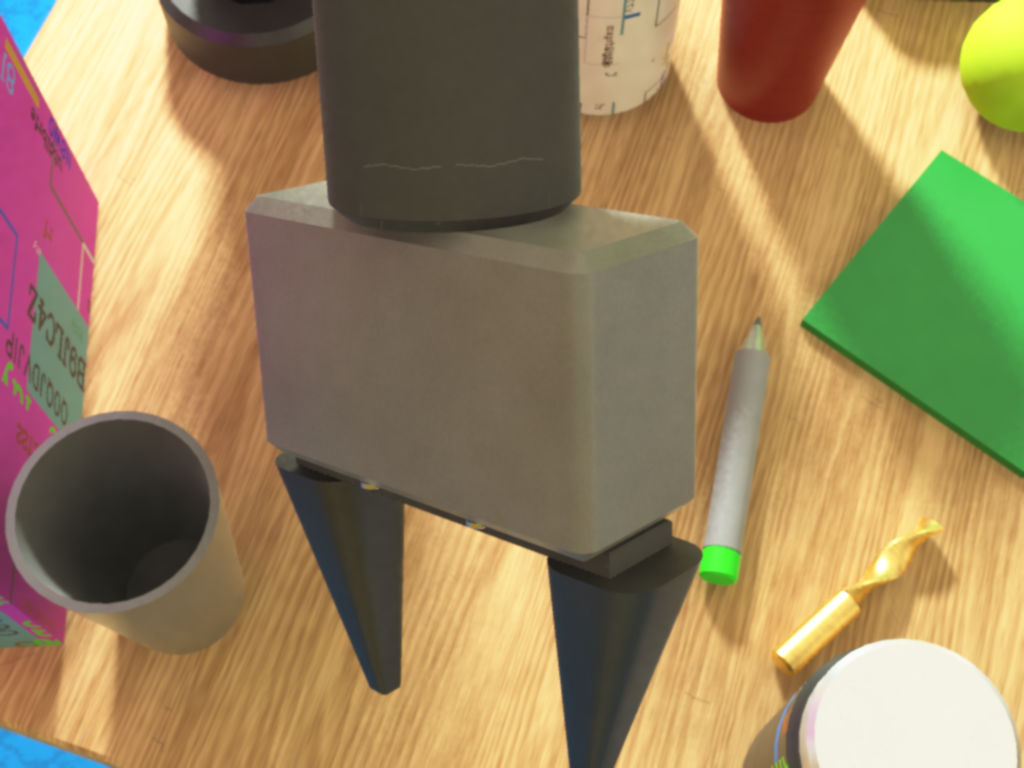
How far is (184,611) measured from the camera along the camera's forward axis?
1.515ft

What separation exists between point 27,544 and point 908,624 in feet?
1.058

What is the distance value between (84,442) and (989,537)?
0.344 meters

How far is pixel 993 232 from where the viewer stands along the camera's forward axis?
1.947 feet

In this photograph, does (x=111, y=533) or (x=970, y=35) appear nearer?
(x=111, y=533)

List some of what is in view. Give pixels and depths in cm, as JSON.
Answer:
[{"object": "cup", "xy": [128, 531], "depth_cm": 51.8}, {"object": "marker", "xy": [736, 460], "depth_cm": 54.2}]

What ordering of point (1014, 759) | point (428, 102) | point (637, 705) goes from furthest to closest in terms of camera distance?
point (1014, 759) → point (637, 705) → point (428, 102)

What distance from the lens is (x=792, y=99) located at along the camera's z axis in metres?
0.605

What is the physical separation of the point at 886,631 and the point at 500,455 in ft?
0.985

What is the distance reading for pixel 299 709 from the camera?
51.8 cm

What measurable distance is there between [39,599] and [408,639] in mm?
136

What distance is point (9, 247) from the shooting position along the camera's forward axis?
19.17 inches

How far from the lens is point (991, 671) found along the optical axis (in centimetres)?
52.4

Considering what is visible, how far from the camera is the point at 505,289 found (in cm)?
26.6

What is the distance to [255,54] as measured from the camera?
23.89 inches

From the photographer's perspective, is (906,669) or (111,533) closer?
(906,669)

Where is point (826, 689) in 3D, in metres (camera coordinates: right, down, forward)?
(0.092, 0.089, 0.404)

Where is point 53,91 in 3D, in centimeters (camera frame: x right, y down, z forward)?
(-20.9, -13.3, 63.0)
